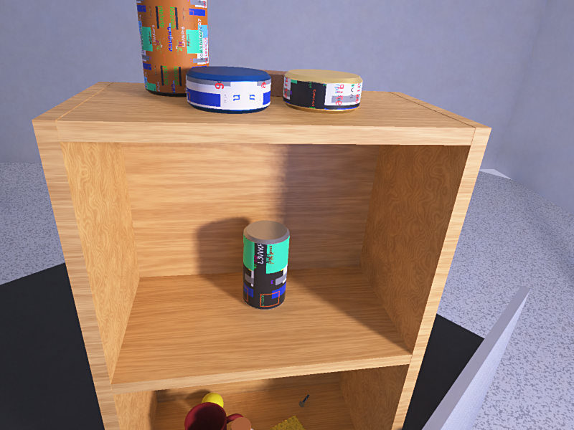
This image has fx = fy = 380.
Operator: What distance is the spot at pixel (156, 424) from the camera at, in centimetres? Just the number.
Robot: 72.6
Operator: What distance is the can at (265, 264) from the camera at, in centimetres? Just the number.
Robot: 53.5
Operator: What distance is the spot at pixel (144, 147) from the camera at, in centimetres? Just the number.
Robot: 53.8
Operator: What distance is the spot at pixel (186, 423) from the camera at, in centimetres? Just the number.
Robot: 61.9
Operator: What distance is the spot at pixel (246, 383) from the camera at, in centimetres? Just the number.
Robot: 78.7
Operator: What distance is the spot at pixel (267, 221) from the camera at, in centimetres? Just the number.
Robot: 57.0
